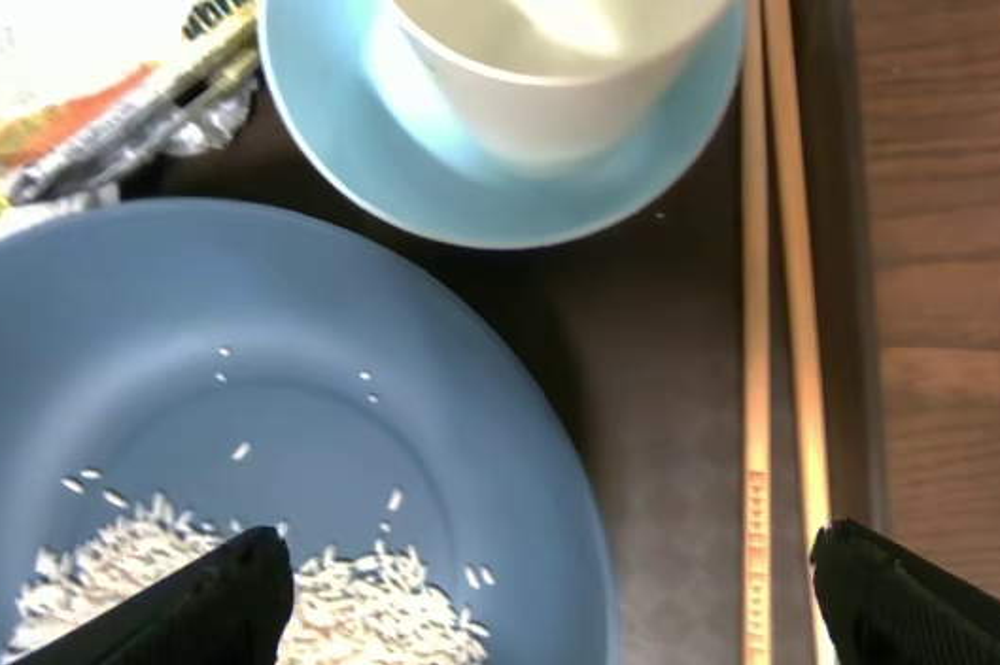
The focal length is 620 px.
Is the wrapper near (103, 95) inside 0.1 m of the manipulator's finger tips?
no
Tell me whether the chopsticks near (755, 378) sits left of the fingers.
no
Is the gripper going to be short of the chopsticks near (755, 378) even after moving 0.07 m in the direction it points?
yes
